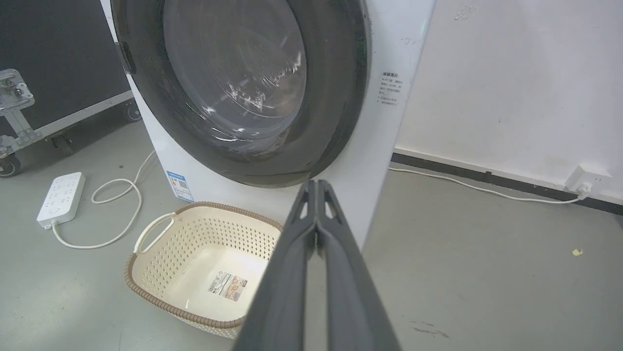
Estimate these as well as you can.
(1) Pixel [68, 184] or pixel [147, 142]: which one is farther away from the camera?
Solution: pixel [147, 142]
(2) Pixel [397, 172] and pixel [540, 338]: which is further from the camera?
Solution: pixel [397, 172]
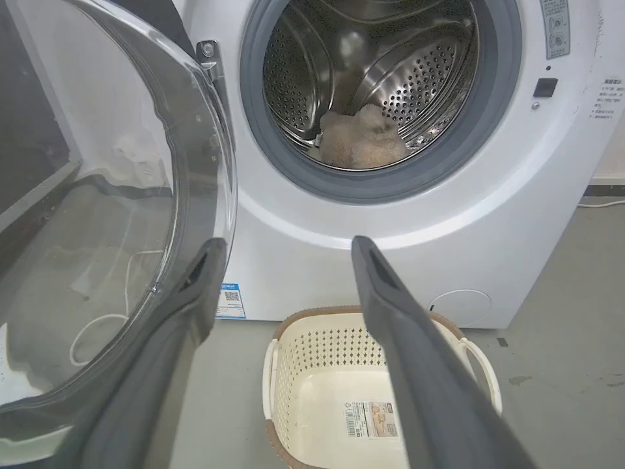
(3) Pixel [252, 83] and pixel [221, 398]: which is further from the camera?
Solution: pixel [221, 398]
